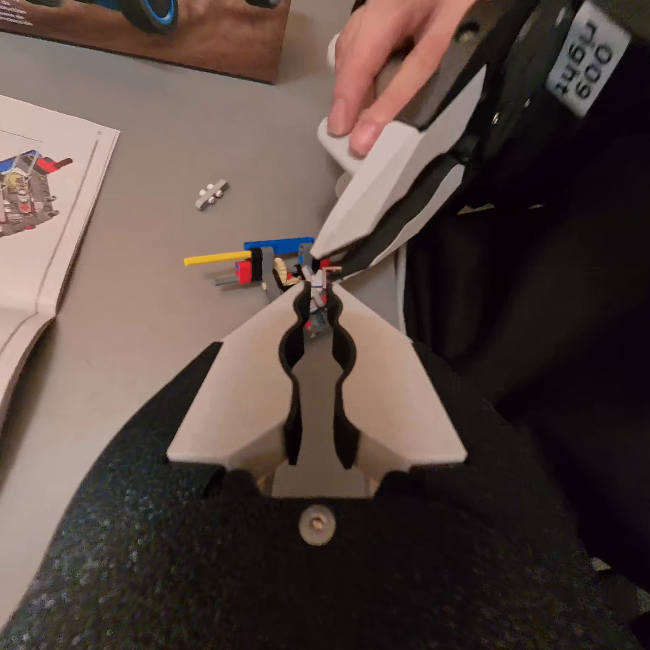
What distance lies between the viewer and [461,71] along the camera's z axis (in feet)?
0.37

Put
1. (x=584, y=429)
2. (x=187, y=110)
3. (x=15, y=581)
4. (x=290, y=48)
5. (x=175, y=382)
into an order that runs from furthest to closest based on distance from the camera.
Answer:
(x=290, y=48)
(x=187, y=110)
(x=584, y=429)
(x=15, y=581)
(x=175, y=382)

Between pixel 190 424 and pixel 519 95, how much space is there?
20.9cm

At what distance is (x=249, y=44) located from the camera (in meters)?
0.23

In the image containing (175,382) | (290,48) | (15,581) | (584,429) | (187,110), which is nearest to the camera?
(175,382)

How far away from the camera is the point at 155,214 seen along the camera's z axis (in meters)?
0.20

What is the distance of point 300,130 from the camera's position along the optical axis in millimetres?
264

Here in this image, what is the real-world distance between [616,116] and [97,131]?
0.982 feet

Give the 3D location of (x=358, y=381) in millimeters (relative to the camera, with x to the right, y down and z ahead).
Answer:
(9, 15, 83)

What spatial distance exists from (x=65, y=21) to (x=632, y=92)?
329mm

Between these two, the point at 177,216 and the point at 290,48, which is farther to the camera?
the point at 290,48

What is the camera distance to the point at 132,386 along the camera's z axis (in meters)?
0.17

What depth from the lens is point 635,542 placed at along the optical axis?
0.602 ft

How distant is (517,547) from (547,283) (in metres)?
0.21

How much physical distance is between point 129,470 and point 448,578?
0.06 metres

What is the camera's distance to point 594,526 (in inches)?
7.94

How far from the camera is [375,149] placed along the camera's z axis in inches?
4.93

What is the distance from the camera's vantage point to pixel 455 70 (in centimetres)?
11.2

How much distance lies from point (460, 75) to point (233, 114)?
7.80 inches

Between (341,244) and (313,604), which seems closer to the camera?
(313,604)

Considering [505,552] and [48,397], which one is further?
[48,397]

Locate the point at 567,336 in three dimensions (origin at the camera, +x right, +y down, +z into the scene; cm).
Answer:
(16.0, 0.7, 20.4)

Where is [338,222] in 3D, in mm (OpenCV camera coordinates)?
(5, -46, 133)
